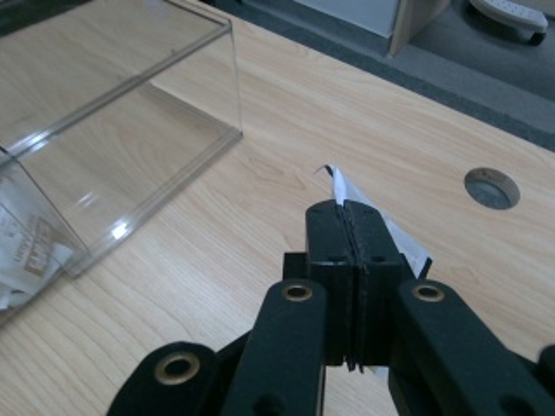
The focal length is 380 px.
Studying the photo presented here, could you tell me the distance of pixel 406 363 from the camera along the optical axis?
68mm

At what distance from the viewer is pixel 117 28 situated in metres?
0.374

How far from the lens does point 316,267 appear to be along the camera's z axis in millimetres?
79

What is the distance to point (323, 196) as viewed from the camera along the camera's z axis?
1.057 feet

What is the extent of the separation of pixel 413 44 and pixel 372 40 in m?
0.210

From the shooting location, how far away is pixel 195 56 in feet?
0.865

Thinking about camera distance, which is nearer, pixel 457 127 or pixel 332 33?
pixel 457 127

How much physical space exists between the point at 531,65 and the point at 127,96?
5.821ft

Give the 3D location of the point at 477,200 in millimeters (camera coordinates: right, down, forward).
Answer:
(178, -7, 322)

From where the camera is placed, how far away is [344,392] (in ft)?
0.752

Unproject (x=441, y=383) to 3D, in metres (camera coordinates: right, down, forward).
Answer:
(0.023, 0.025, 0.051)

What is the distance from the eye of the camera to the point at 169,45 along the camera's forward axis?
0.347 meters

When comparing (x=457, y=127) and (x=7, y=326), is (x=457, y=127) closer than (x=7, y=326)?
No

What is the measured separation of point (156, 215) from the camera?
0.312 meters

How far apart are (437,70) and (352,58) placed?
343mm

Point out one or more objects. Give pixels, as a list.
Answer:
- thin white sachet (404, 248)

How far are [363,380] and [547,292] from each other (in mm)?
157

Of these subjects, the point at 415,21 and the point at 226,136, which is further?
the point at 415,21
